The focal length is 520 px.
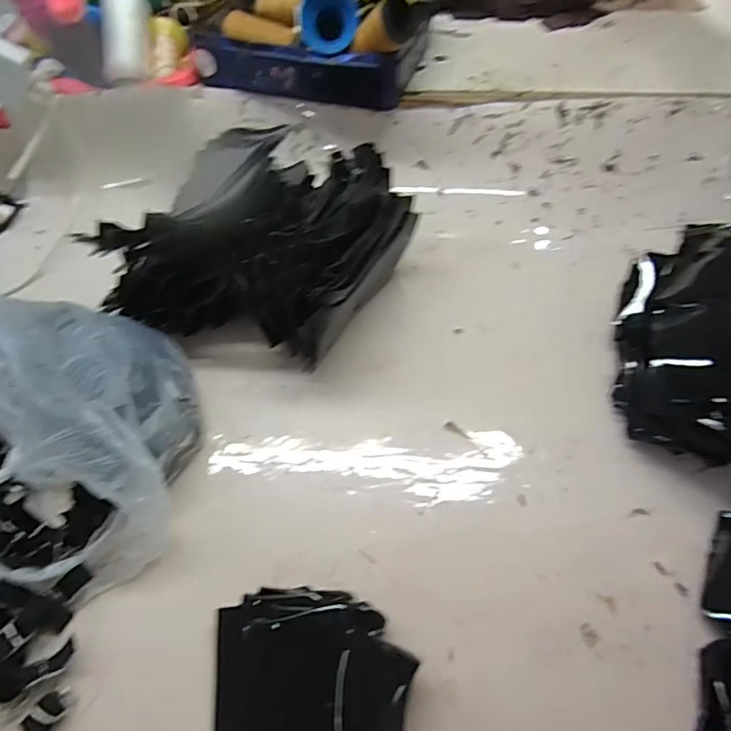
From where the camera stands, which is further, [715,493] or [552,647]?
[715,493]

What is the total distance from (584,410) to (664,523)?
0.110m

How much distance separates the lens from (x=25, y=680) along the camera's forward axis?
0.319 m

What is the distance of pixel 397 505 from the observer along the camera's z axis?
0.410 m

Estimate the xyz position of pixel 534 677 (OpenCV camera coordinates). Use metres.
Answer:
(0.112, 0.208, 0.341)

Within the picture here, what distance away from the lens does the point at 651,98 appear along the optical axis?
63.3cm

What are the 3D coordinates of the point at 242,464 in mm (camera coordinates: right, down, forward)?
(-104, 85, 431)

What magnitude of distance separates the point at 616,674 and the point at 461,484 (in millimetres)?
160

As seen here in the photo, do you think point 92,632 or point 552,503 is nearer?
point 92,632

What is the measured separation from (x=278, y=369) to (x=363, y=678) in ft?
0.915

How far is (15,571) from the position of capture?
33.4 cm

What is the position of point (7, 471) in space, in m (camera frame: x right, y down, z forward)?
(-0.259, 0.077, 0.359)

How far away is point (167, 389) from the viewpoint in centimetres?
41.0

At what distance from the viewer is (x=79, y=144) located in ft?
2.035

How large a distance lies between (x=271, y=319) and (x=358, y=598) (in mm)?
246

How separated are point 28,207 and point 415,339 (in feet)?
1.730

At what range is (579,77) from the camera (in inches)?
26.33

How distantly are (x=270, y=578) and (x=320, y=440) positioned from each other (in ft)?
0.395

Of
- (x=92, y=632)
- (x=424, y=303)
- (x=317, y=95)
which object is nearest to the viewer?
(x=92, y=632)

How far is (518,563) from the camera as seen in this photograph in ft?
1.258

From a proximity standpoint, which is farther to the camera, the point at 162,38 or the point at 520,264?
the point at 162,38

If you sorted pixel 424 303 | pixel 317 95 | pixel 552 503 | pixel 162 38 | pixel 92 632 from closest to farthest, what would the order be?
pixel 92 632
pixel 552 503
pixel 424 303
pixel 317 95
pixel 162 38

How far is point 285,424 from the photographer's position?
1.511 feet
